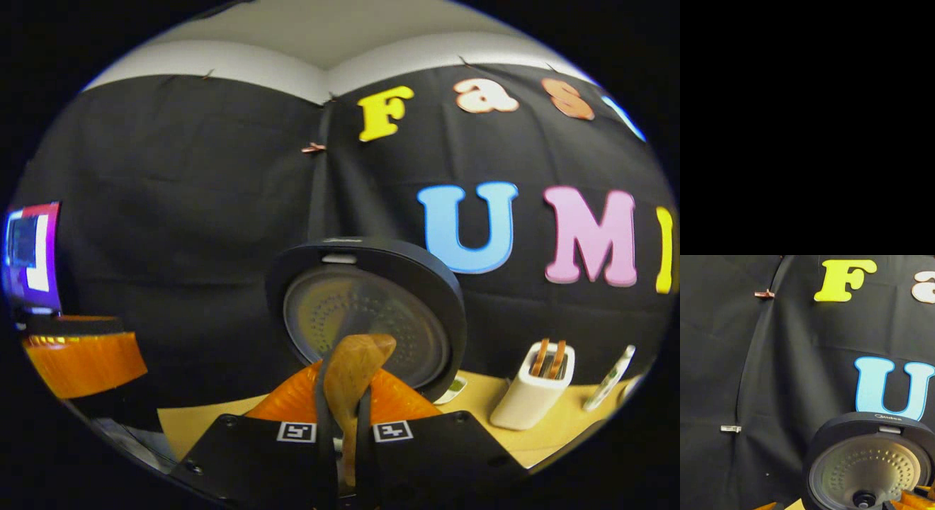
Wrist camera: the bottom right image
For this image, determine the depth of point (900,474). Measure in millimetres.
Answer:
Approximately 310 millimetres.
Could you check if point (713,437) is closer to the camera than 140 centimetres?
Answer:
yes
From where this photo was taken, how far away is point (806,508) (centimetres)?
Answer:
Somewhere near 33.8 centimetres.
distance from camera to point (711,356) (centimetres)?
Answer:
Roughly 83.1 centimetres.
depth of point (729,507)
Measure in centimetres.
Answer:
Around 85.9 centimetres.
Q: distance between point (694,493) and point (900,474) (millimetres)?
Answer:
~824 millimetres
